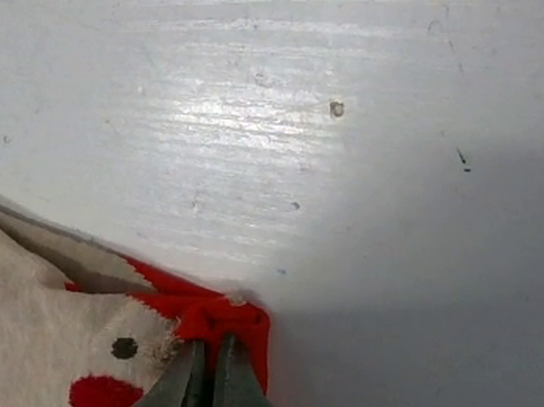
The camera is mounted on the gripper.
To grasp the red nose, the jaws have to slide left.
